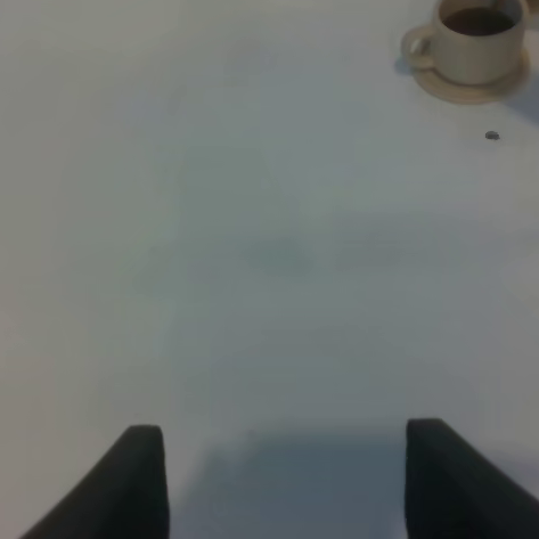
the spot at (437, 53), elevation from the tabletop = 22 mm
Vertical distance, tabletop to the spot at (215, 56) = 0 mm
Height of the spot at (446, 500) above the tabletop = 193 mm
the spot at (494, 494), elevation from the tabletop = 200 mm
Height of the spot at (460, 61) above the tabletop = 23 mm
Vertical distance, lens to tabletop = 294 mm
